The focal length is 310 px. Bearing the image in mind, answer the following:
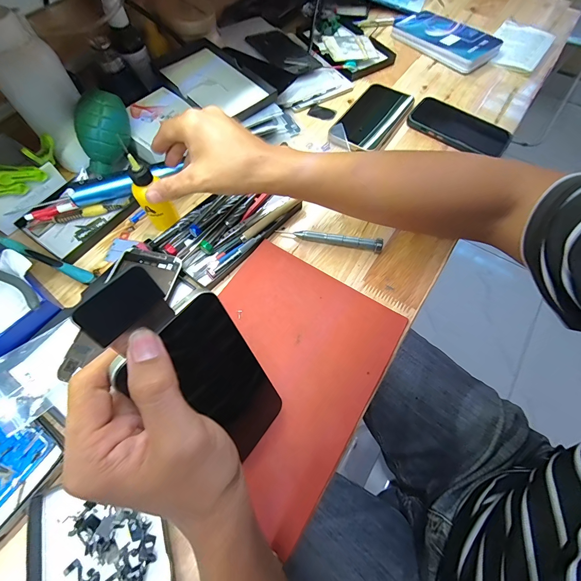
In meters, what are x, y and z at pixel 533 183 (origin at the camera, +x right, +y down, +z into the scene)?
(0.214, -0.094, 0.272)

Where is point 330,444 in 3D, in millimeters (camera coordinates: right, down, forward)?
(38, 144, 289)

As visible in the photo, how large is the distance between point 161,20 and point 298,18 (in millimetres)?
277

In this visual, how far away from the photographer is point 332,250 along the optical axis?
0.39 m

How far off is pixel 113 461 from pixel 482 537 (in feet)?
1.15

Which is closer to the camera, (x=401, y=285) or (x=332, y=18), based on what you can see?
(x=401, y=285)

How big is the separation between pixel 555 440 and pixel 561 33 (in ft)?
3.64

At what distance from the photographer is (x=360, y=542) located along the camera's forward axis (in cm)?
36.6

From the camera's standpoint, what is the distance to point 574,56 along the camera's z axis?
5.154ft

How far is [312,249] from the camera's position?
385mm

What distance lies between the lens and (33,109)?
36.5 cm

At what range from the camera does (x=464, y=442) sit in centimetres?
41.0

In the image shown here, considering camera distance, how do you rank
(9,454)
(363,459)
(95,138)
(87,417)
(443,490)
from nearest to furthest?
(87,417) < (9,454) < (95,138) < (443,490) < (363,459)

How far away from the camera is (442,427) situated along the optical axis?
417 mm

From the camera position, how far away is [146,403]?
0.480 feet

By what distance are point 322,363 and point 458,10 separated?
876mm

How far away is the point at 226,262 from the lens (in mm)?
367

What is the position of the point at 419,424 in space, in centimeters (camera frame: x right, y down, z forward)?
(17.9, 18.6, 42.9)

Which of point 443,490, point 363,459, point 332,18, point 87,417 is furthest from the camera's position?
point 363,459

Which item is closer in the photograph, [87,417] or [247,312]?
[87,417]

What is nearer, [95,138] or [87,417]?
[87,417]

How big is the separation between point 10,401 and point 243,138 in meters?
0.32

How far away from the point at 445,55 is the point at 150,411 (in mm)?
728
